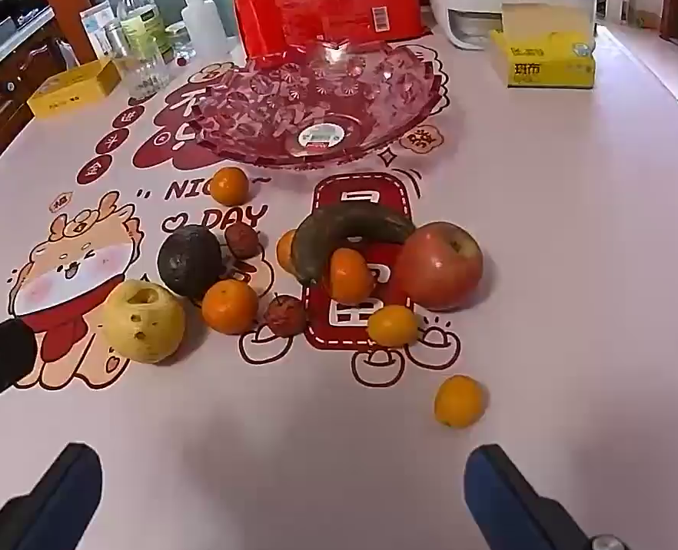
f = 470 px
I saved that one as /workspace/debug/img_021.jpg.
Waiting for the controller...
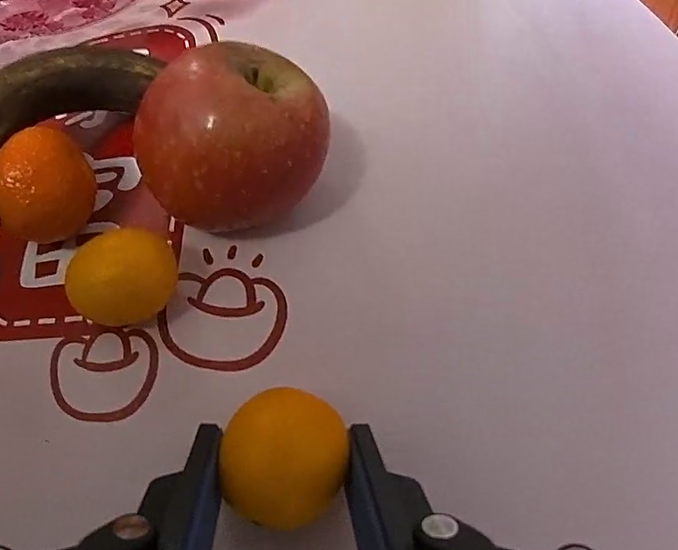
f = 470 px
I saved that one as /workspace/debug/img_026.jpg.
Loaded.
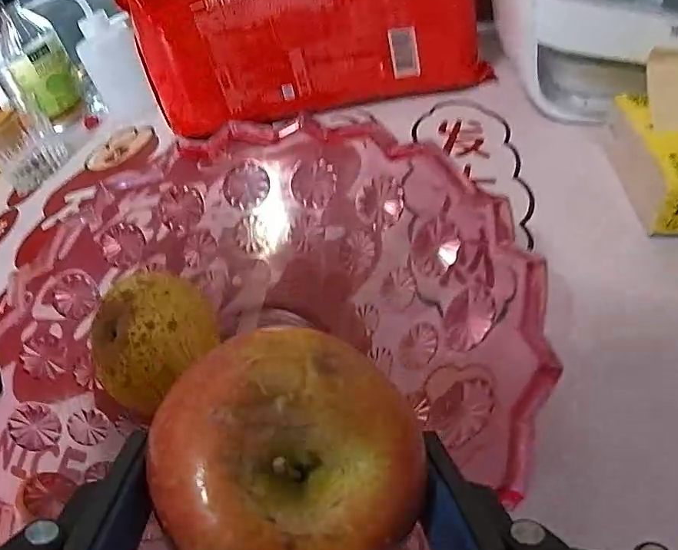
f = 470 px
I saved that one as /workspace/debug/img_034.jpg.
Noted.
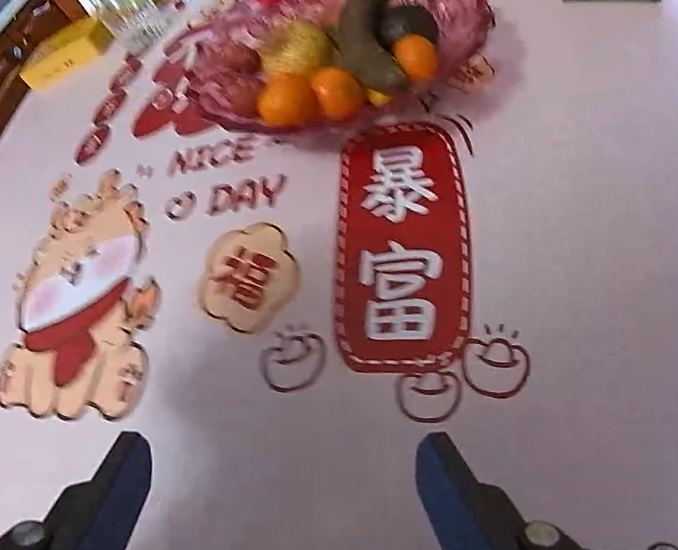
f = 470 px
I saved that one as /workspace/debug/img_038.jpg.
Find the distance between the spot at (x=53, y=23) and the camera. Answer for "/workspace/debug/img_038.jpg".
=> 1.499 m
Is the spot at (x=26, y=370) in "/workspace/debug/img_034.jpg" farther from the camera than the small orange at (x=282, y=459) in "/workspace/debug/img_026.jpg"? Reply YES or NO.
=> YES
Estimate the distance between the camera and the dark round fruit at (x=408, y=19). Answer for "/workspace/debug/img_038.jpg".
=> 0.344 m
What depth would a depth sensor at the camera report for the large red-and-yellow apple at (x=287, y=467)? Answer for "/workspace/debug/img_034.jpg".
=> 0.084 m
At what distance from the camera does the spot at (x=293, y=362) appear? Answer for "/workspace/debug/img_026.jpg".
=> 0.145 m
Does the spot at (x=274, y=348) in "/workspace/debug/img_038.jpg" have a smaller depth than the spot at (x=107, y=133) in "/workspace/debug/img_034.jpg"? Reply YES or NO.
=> YES
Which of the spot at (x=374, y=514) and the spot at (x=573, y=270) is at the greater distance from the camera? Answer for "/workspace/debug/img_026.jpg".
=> the spot at (x=573, y=270)
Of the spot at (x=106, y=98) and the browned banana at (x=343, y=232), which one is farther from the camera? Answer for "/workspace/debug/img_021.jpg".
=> the spot at (x=106, y=98)
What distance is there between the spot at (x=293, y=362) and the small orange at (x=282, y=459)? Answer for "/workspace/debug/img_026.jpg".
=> 0.048 m
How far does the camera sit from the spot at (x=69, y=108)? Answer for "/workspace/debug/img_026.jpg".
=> 0.165 m
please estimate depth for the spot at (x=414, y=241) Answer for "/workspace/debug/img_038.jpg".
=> 0.325 m
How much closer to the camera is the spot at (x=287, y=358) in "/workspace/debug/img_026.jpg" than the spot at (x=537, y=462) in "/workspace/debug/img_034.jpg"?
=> 0.046 m
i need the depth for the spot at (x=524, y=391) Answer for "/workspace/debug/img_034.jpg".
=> 0.146 m
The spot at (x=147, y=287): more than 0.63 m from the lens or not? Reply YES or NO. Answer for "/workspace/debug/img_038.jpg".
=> NO
